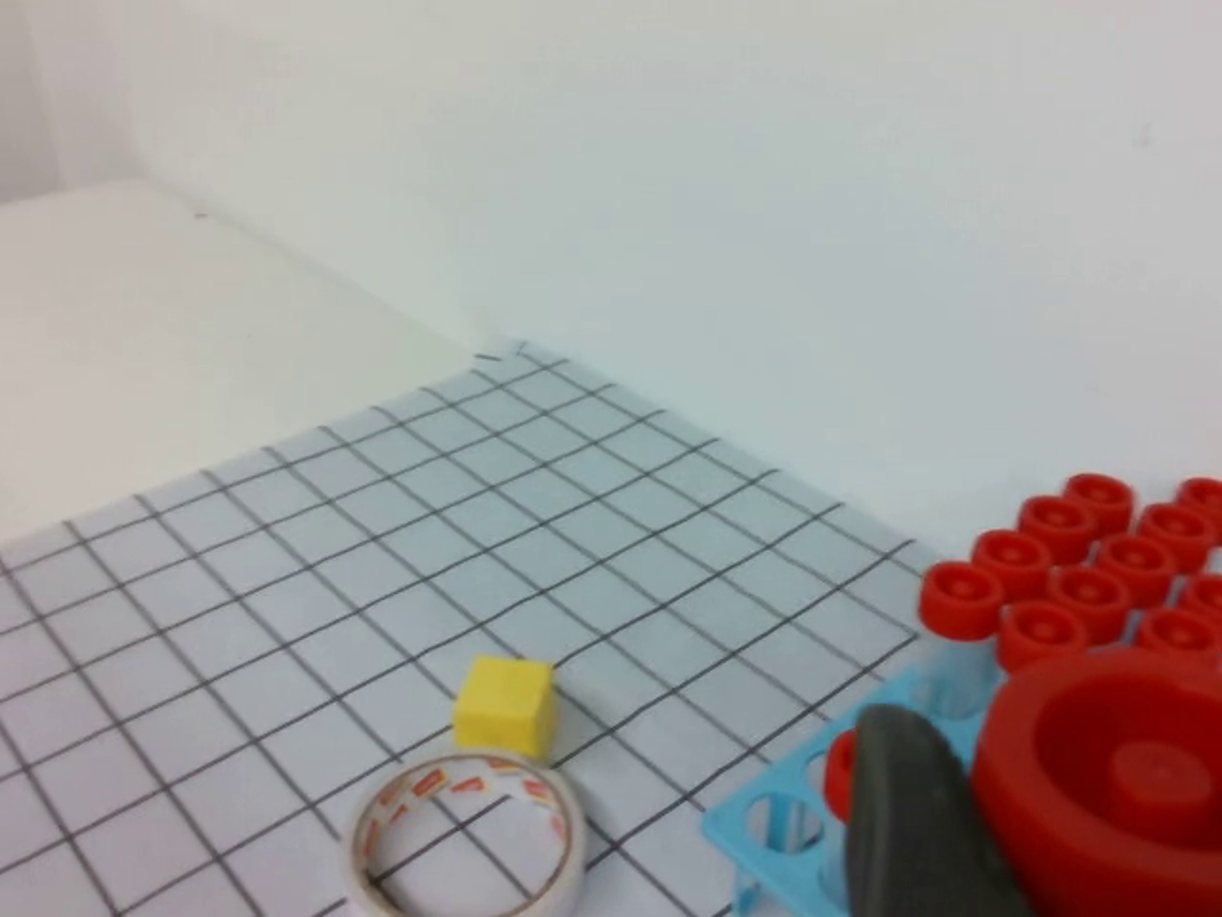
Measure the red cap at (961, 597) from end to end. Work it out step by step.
Real size ≈ 3.2 cm
Endpoints: (950, 639), (971, 563)
Apparent size = √((971 − 950)² + (639 − 563)²) = 79 px
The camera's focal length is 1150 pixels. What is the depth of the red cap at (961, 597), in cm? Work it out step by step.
Distance from the camera = focal length × real size / apparent size = 1150 × 3.2 / 79 = 46.6 cm
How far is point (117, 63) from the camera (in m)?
1.281
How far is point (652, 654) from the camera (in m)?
0.566
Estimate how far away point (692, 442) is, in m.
0.746
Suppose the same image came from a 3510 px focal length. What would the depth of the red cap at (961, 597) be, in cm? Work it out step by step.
Distance from the camera = focal length × real size / apparent size = 3510 × 3.2 / 79 = 142.2 cm
